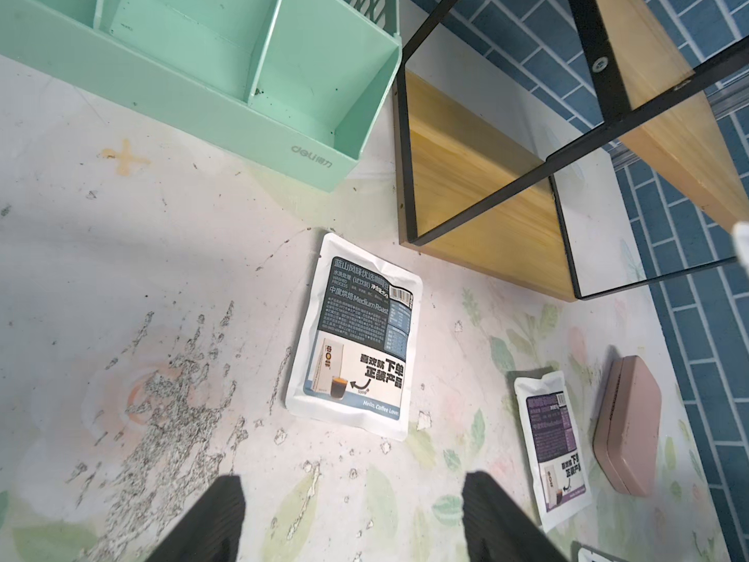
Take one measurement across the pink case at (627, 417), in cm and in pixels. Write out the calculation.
True span ≈ 15.7 cm
Edges: (620, 492), (634, 356)
Span in pixels = √((634 - 620)² + (492 - 356)²) = 137 px
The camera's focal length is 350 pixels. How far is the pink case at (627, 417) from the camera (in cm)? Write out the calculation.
Distance from the camera = focal length × true span / span in pixels = 350 × 15.7 / 137 = 40.1 cm
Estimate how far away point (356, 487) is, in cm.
22.9
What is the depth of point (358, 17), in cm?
22.1
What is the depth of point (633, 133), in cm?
18.7
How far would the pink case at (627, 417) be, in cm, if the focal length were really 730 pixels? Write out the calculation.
Distance from the camera = focal length × true span / span in pixels = 730 × 15.7 / 137 = 83.7 cm
